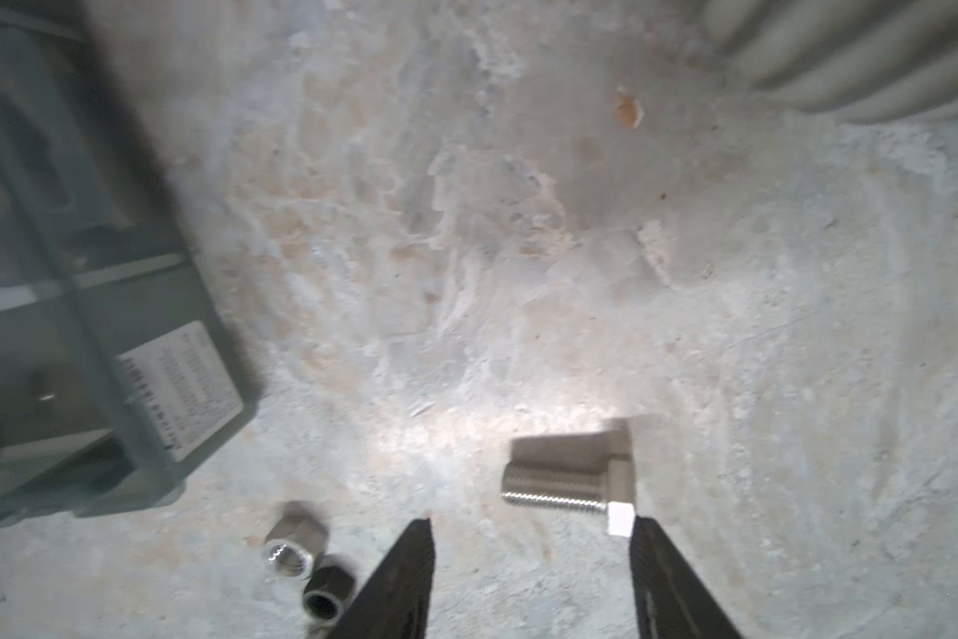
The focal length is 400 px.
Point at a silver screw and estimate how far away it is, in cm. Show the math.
Position in the image: (540, 487)
Edge pixels: (502, 496), (634, 496)
Apparent size = 634 - 502 = 132 px
Physical size ≈ 4.9 cm
Distance from the camera = focal length * physical size / apparent size = 400 * 4.9 / 132 = 14.8 cm
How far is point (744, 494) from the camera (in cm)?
15.8
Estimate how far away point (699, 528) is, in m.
0.165
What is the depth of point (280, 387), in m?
0.165
